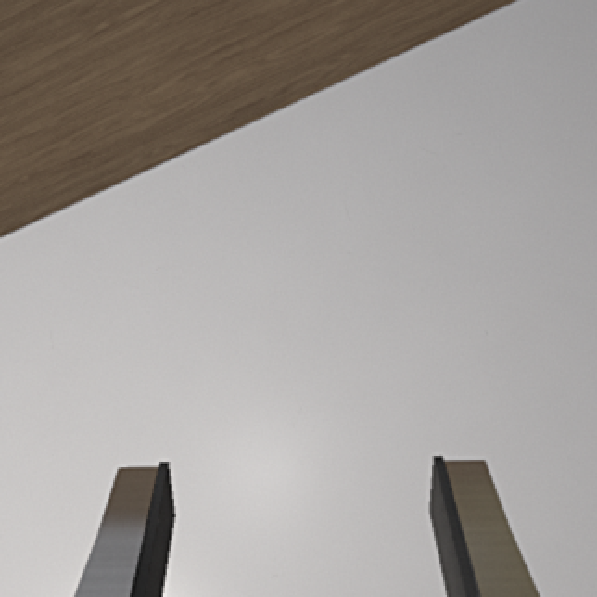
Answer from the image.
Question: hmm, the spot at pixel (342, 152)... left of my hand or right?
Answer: Right

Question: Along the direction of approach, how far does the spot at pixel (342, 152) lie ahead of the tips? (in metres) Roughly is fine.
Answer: Roughly 0.41 m

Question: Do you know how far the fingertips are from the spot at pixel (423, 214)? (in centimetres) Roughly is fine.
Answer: Roughly 40 cm

